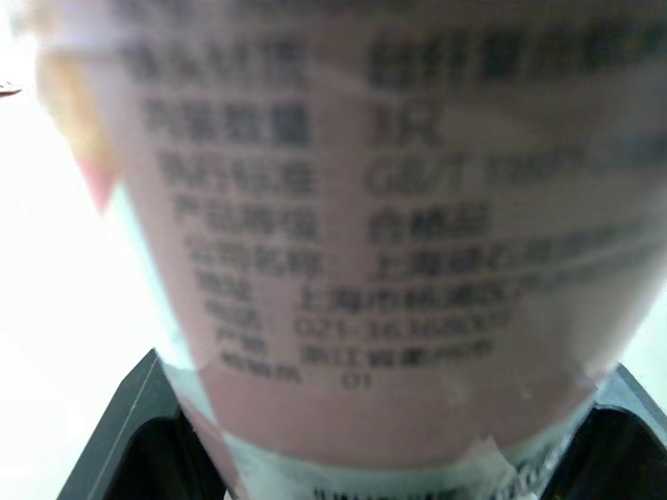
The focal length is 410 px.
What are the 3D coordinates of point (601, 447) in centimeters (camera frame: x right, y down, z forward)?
(4.0, 3.0, 6.1)

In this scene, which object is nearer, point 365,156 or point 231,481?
point 365,156

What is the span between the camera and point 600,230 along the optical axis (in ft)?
0.15

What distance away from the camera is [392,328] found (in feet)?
0.16

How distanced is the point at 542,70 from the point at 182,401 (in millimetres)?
62

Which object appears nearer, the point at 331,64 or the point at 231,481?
the point at 331,64

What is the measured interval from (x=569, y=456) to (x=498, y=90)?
0.06 meters

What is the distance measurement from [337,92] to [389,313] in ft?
0.08

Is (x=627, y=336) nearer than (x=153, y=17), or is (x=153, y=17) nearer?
(x=153, y=17)

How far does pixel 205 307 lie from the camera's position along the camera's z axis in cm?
5.3

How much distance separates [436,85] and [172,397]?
2.22 inches

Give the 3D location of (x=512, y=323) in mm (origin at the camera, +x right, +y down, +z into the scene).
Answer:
(22, 9, 50)

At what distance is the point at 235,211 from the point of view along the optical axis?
1.79 inches

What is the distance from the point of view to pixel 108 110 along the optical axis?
0.04 meters

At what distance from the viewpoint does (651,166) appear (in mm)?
45

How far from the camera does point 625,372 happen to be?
6.4cm

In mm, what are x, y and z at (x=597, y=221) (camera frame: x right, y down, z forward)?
(30, -3, 46)

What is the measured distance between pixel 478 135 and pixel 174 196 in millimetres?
33

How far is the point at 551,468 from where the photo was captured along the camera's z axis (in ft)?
0.21

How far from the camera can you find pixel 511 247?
0.04 metres

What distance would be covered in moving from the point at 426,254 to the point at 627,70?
0.03 m
